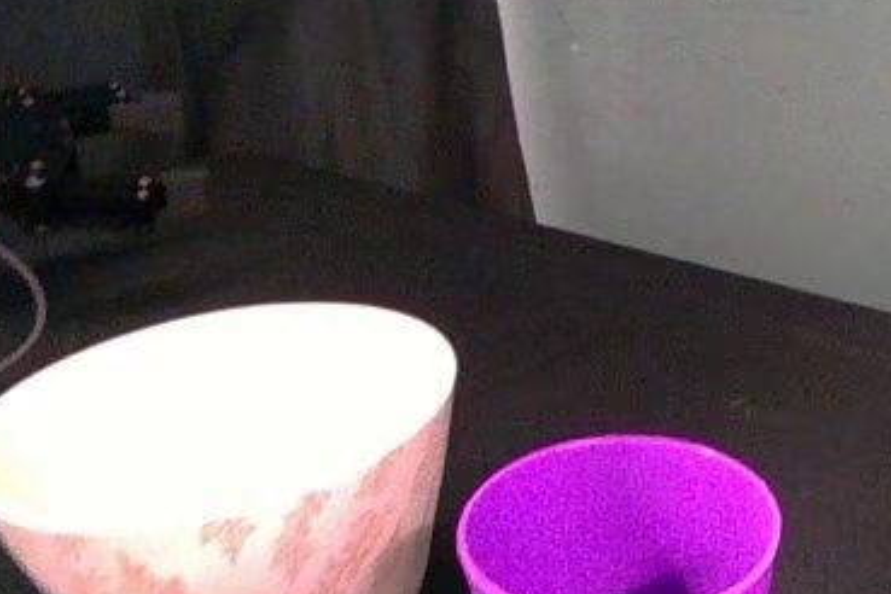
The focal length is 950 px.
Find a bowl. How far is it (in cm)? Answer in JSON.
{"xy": [230, 573], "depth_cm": 21.8}
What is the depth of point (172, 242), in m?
0.67
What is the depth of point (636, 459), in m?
0.22
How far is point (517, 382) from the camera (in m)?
0.44
